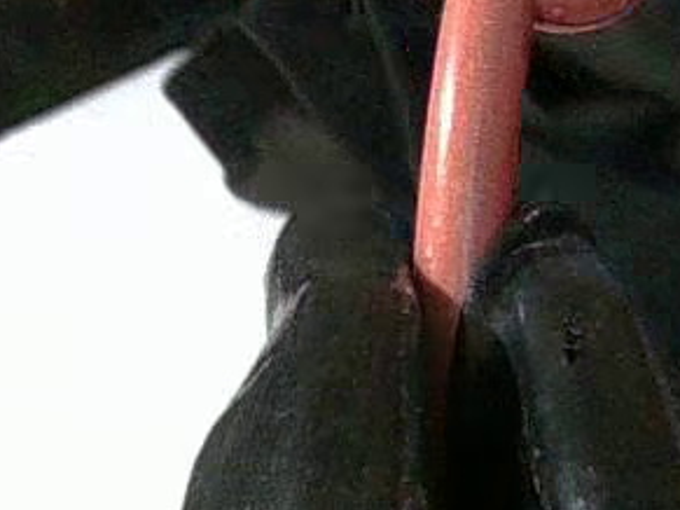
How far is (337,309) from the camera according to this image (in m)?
0.071

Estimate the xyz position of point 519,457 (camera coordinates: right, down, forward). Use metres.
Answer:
(0.013, 0.014, 0.068)

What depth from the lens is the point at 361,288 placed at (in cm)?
7.3

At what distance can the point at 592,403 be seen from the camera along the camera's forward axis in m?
0.063

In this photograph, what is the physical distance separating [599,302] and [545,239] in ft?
0.037

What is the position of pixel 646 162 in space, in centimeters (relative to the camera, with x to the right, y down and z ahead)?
(6.7, -2.0, 20.4)

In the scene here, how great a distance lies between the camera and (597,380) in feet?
0.211

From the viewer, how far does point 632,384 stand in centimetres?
6.4

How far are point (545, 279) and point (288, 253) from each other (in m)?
0.023

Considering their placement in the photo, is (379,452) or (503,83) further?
(503,83)

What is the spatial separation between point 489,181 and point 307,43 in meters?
0.280

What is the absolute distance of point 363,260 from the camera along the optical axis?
79 mm

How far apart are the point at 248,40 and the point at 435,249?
1.003ft

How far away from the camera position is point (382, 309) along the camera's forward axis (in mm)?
71

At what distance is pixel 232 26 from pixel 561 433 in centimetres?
34.2

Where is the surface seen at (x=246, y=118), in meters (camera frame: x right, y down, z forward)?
(-0.037, -0.055, 0.384)

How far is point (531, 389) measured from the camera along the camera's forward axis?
66 mm

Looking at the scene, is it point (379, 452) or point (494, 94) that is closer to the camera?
point (379, 452)

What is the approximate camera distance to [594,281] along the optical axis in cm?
7.4

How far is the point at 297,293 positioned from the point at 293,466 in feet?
0.062
